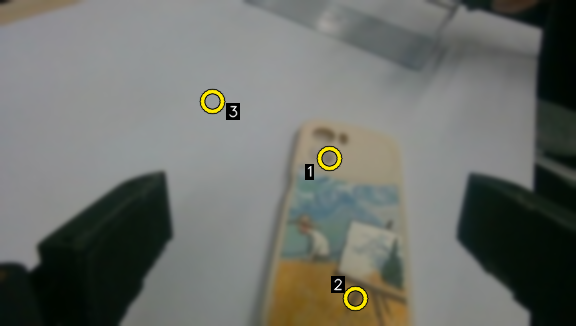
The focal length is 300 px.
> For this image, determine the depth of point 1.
I'd say 23.1 centimetres.
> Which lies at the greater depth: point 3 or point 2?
My answer is point 3.
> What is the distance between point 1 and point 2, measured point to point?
Around 10.4 centimetres.
